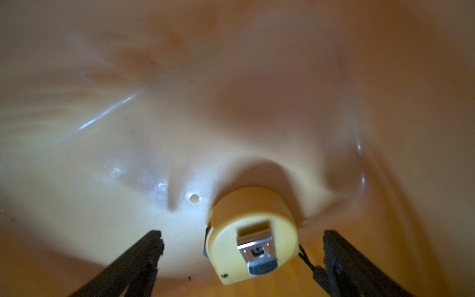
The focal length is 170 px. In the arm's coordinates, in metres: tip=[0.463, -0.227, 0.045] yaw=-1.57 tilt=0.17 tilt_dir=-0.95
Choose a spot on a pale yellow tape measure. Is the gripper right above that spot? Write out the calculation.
Pale yellow tape measure: pixel (253, 236)
Going straight down, the gripper lands at: (237, 228)
Gap right in the picture ≈ 0.010 m
Gap up in the picture ≈ -0.005 m
Picture right, in the arm's axes = (cos(yaw), sin(yaw)) = (cos(-1.57), sin(-1.57)) = (0.001, -1.000)
Picture up, in the arm's axes = (-sin(yaw), cos(yaw)) = (1.000, 0.001)
Move = gap right * picture right + gap up * picture up = 0.010 * (0.001, -1.000) + (-0.005) * (1.000, 0.001) = (-0.005, -0.010) m
Goal = tip + move = (0.463, -0.227) + (-0.005, -0.010) = (0.458, -0.237) m
Length of the move = sqrt((-0.005)^2 + (-0.010)^2) = 0.011 m
Lined up (within 0.02 m)? 0.011 < 0.02, so yes
